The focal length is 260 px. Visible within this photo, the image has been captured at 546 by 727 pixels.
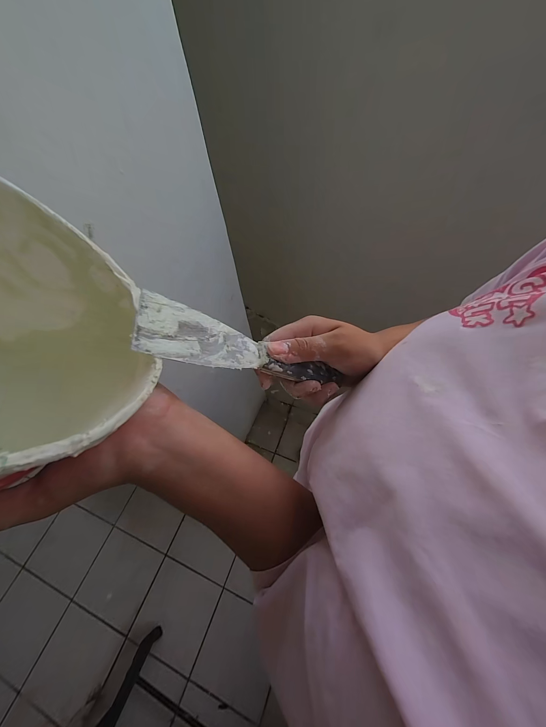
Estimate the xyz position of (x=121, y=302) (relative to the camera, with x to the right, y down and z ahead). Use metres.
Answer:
(-0.104, -0.042, 0.177)

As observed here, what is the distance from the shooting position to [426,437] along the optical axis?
0.156 meters

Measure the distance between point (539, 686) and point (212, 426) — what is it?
182 mm

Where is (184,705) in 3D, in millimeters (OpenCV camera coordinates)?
(-335, 1302, 981)

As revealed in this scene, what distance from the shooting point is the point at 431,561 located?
0.389ft

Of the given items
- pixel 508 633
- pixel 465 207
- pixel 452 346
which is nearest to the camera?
pixel 508 633

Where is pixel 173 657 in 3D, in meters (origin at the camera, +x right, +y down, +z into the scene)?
(-0.413, 1.217, 1.066)

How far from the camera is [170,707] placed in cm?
98.7

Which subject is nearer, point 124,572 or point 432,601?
point 432,601

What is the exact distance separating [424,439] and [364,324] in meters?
1.541

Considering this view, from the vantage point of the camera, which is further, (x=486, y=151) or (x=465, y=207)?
(x=465, y=207)

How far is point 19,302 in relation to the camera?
17.8 cm

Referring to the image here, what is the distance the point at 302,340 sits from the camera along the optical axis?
0.720 ft

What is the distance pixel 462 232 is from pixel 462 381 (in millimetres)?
663

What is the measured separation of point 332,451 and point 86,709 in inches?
67.52

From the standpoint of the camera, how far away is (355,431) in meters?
0.195

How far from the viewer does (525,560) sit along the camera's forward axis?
3.92 inches

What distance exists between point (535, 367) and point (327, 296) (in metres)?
1.405

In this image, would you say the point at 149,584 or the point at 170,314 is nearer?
the point at 170,314

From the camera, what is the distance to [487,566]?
106mm

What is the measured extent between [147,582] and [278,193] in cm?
165.3

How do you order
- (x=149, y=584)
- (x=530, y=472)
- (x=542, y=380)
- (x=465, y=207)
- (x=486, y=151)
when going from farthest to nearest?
(x=149, y=584) → (x=465, y=207) → (x=486, y=151) → (x=542, y=380) → (x=530, y=472)

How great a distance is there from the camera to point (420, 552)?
124 mm
